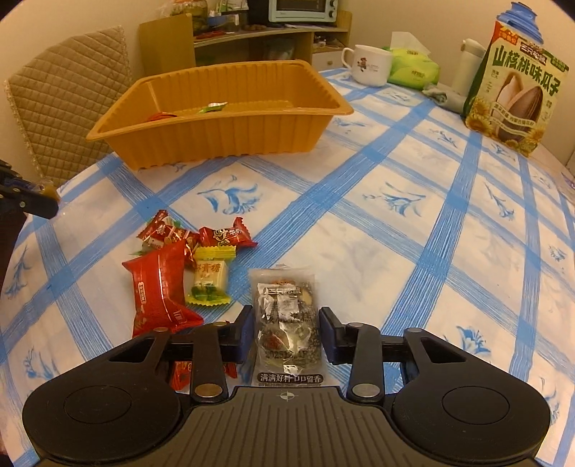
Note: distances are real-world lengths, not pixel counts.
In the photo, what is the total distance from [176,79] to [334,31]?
1.064m

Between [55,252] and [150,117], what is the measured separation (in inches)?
8.65

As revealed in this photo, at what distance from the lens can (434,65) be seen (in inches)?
18.36

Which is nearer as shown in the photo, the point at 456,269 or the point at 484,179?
the point at 456,269

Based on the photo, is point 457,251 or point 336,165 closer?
point 457,251

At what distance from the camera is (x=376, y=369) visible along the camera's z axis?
65 mm

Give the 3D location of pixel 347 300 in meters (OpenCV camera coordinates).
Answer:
(0.042, 0.037, 0.183)

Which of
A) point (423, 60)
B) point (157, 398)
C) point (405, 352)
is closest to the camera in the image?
point (157, 398)

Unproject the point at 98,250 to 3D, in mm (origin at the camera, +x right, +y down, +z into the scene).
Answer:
(-170, 1, 199)

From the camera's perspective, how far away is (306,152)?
11.48 inches

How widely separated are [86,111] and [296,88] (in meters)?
0.732

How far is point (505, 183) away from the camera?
0.986ft

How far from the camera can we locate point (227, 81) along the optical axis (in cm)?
35.0

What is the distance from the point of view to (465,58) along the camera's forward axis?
0.451 m

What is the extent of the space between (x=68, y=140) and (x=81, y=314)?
0.803 metres

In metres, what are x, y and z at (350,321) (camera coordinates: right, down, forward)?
(0.043, 0.049, 0.174)

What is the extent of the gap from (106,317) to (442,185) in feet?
1.183

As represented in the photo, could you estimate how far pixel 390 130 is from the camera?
1.134 feet

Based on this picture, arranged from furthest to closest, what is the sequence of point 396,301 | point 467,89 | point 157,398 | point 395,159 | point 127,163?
1. point 467,89
2. point 395,159
3. point 127,163
4. point 396,301
5. point 157,398

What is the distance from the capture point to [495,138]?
0.398 metres

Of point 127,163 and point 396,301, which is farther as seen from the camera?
point 127,163

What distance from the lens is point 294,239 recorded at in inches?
8.42

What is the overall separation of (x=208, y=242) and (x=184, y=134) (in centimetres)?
12.2
